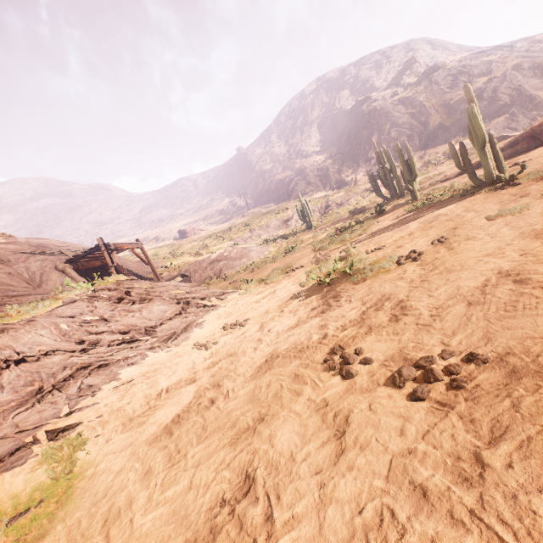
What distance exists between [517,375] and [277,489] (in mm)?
2166

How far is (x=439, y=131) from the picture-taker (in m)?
44.9

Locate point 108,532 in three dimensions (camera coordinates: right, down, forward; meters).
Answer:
(-1.49, 2.38, 2.47)

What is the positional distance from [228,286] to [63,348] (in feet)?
34.1

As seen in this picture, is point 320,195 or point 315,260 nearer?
point 315,260

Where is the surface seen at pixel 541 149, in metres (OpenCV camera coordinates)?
(13.52, -6.09, 13.59)

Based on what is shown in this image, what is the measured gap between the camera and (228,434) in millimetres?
3061

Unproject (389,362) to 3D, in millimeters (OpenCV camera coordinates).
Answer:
(1334, 1035, 3082)

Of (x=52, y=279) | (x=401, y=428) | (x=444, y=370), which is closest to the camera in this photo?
(x=401, y=428)

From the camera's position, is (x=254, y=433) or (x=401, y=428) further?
(x=254, y=433)

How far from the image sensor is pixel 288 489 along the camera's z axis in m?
2.12

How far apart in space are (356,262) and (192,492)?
6471 mm

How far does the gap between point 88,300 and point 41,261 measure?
28.4ft

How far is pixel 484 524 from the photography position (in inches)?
57.0

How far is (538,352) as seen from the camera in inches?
92.7

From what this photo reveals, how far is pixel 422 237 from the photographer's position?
7.78m

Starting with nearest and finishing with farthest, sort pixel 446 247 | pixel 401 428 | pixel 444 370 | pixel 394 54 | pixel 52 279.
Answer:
1. pixel 401 428
2. pixel 444 370
3. pixel 446 247
4. pixel 52 279
5. pixel 394 54

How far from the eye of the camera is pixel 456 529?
58.3 inches

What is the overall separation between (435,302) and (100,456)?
492 centimetres

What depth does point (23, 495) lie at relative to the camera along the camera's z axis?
308cm

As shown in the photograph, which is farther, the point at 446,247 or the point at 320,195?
the point at 320,195

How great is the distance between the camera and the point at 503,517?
144 centimetres

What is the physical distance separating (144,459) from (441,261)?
5.82 metres
